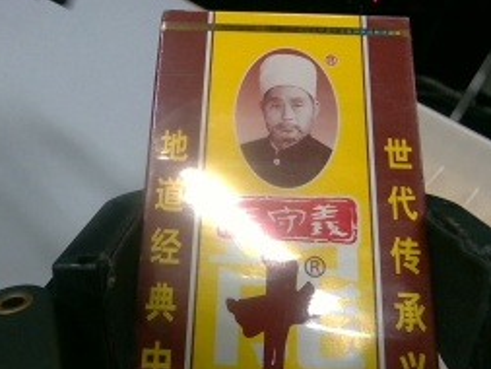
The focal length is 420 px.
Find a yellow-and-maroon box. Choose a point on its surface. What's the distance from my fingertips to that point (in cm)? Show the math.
Where the fingertips would meet: pixel (267, 226), depth ≈ 11.2 cm
Yellow-and-maroon box: pixel (284, 327), depth ≈ 7.0 cm
Ahead = object depth - fingertip depth = 7.0 - 11.2 = -4.2 cm
Right of the fingertips ≈ 0.0 cm
Down from the fingertips ≈ 1.4 cm
Distance = √(ahead² + right² + down²) = √((-4.2)² + 0.0² + 1.4²) = 4.4 cm
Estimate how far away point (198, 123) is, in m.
0.081
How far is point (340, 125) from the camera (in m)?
0.081
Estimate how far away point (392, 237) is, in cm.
7.5
